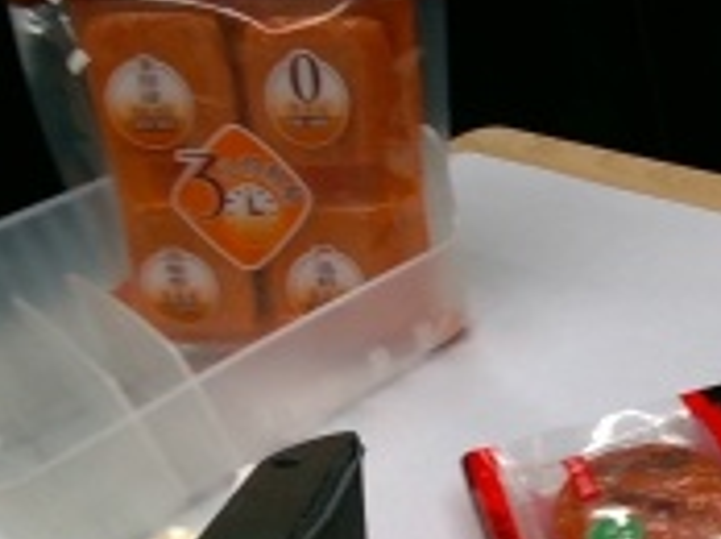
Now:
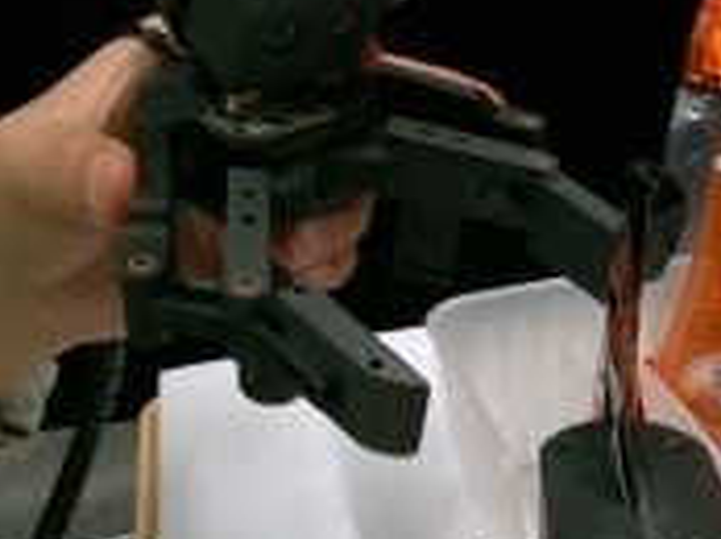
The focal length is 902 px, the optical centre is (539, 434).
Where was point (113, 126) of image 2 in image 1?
out of view
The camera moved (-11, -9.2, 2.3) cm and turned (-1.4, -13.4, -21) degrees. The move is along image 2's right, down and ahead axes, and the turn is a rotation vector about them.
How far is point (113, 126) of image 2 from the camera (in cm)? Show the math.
In image 1: out of view, so can't triangulate
Depth ≈ 23.8 cm
